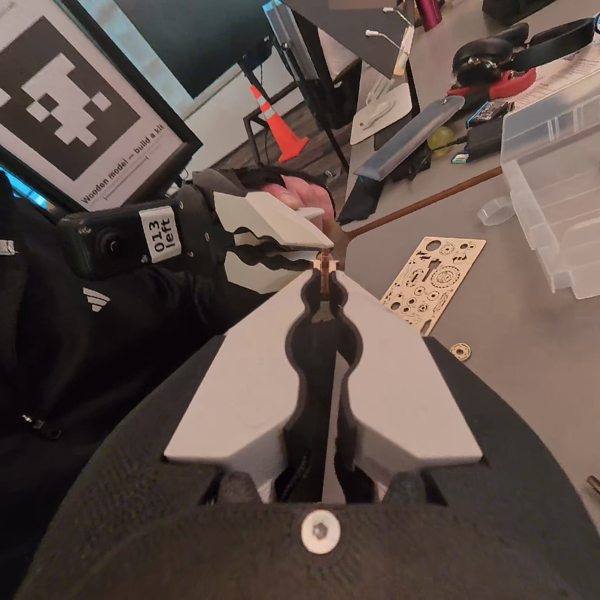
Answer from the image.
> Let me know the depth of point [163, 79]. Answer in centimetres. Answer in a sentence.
The camera is 454.0 cm from point [163, 79].
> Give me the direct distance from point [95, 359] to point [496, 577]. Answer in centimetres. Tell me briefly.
Roughly 34.2 cm.
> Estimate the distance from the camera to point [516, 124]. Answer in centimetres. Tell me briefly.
About 35.8 cm.
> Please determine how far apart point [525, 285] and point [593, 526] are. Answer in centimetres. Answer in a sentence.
I'd say 34.0 cm.
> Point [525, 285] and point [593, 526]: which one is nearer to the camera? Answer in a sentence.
Point [593, 526] is in front.
